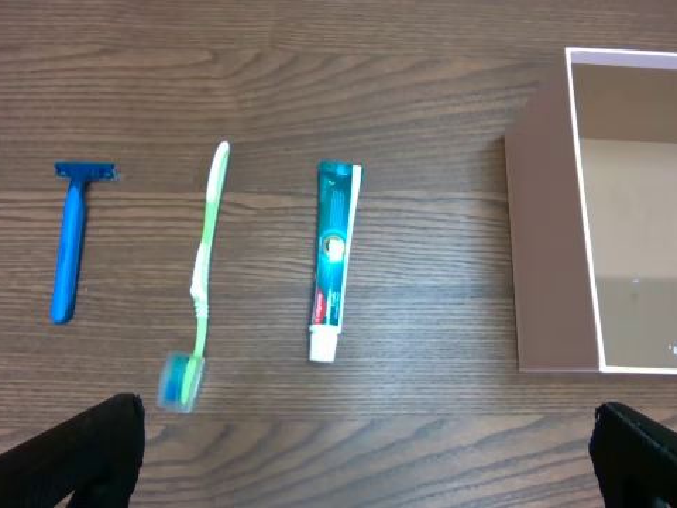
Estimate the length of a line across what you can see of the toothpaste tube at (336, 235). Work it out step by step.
Physical span ≈ 14.5 cm
Edge pixels: (328, 362), (341, 162)
Apparent span = √((341 - 328)² + (362 - 162)²) = 200 px
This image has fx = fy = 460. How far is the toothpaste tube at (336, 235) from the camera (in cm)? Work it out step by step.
Distance from the camera = focal length × physical span / apparent span = 460 × 14.5 / 200 = 33.4 cm
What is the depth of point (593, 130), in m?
0.356
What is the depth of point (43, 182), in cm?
32.6
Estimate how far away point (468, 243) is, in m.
0.341
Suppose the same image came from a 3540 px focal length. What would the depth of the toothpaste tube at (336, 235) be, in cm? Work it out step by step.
Distance from the camera = focal length × physical span / apparent span = 3540 × 14.5 / 200 = 256.6 cm
